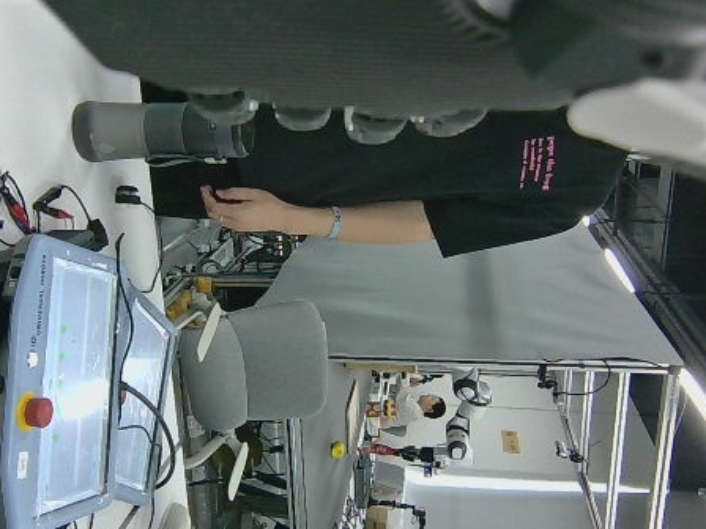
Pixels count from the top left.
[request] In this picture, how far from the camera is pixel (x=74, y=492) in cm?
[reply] 77.7
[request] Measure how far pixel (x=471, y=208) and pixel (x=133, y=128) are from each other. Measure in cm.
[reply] 58.7
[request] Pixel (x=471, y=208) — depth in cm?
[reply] 125.6
